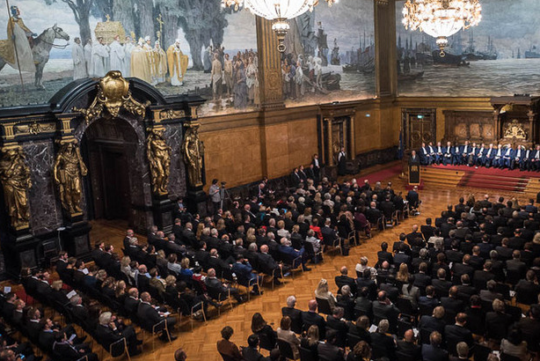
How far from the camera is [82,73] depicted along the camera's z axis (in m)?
13.3

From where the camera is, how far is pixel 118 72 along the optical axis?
521 inches

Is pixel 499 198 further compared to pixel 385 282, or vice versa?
pixel 499 198

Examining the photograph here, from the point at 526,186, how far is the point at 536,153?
5.78 ft

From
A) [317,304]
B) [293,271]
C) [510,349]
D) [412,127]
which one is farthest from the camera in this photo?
[412,127]

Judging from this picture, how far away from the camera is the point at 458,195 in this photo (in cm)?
1777

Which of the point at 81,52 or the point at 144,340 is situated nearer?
the point at 144,340

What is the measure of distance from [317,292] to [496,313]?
3.27 m

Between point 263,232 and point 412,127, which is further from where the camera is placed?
point 412,127

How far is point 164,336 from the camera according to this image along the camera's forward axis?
371 inches

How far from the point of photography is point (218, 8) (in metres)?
15.9

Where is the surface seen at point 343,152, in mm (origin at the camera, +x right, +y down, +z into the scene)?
(3365, -1263, 20889)

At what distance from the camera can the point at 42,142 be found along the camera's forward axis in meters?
12.5

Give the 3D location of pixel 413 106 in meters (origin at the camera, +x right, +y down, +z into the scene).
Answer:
(7.42, -3.82, 23.18)

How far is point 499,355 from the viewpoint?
6734 mm

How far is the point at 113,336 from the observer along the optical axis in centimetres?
844

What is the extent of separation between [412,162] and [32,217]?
542 inches

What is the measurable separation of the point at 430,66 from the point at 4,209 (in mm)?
18549

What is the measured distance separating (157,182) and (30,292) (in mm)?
4995

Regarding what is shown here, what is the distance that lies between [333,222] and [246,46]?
293 inches

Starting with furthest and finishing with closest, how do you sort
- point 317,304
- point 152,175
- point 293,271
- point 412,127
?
point 412,127, point 152,175, point 293,271, point 317,304

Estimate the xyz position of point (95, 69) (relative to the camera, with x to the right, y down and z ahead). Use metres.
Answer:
(-4.85, -3.15, 13.57)

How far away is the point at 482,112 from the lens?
20.8 meters
